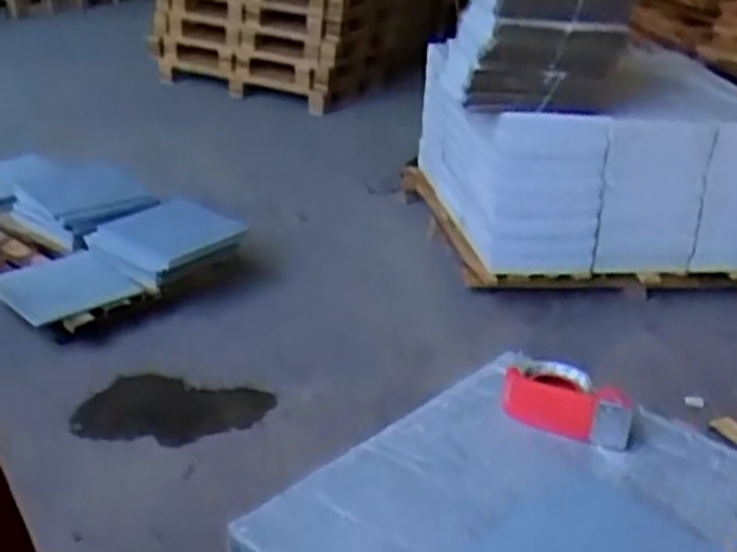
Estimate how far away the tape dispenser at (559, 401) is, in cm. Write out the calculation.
Opposite edges: (504, 381), (632, 419)
Actual size ≈ 15.7 cm
Apparent size = √((632 − 504)² + (419 − 381)²) = 134 px
Focal length ≈ 890 px
Distance from the camera = focal length × actual size ÷ apparent size = 890 × 15.7 ÷ 134 = 104.3 cm
